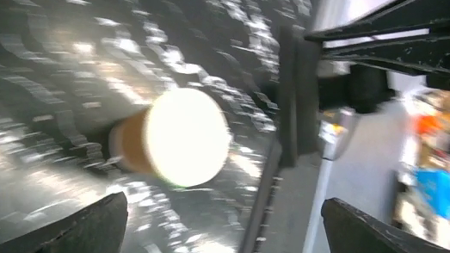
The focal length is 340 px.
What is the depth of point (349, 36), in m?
0.186
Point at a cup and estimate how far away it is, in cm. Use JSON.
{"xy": [175, 140], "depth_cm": 29.3}
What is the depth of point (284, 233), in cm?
54.0
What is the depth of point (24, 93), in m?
0.295
